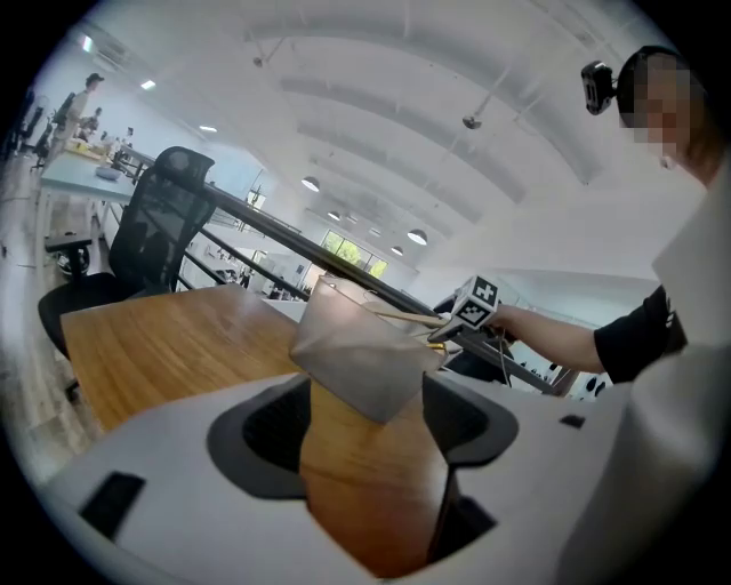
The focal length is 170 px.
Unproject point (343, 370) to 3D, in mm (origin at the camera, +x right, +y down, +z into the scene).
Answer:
(-52, 187, 376)

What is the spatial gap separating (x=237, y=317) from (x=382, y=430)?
1.639ft

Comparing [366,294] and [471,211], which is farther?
[471,211]

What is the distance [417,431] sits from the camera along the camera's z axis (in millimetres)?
389

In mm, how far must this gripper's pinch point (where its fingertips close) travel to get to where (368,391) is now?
307

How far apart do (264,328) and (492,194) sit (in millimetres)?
4274

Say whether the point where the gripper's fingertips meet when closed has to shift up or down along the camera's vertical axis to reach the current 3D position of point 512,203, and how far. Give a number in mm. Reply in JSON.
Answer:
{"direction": "up", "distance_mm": 1798}

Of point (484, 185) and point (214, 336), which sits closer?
point (214, 336)

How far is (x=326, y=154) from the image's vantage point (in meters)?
4.253

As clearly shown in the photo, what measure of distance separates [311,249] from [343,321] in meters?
0.465

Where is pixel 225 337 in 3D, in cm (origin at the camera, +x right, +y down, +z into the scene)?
(-34.1, 11.5, 34.4)

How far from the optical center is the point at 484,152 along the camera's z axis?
6.899 feet

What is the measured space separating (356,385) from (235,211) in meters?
0.918

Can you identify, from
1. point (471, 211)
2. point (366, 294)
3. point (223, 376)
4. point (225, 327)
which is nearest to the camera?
point (223, 376)

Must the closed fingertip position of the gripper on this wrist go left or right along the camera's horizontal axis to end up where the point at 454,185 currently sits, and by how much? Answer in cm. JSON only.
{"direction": "right", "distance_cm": 196.7}

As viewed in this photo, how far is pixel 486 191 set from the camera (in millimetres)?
2842

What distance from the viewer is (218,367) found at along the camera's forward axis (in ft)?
0.871

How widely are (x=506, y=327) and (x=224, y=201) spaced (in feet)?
3.897

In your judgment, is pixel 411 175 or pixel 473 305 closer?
pixel 473 305

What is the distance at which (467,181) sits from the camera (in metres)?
2.911

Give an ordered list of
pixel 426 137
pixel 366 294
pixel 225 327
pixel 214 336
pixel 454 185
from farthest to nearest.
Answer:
1. pixel 454 185
2. pixel 426 137
3. pixel 366 294
4. pixel 225 327
5. pixel 214 336

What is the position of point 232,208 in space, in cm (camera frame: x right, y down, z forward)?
(-65.4, -40.3, 67.6)

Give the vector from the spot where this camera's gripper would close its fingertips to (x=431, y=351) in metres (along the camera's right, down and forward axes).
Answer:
(0.122, 0.068, 0.209)

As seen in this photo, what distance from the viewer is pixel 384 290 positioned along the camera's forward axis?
743 mm

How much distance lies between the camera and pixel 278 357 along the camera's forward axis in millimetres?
403

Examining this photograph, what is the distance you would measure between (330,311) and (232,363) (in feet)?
0.806

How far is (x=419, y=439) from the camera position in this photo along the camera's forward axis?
0.363 meters
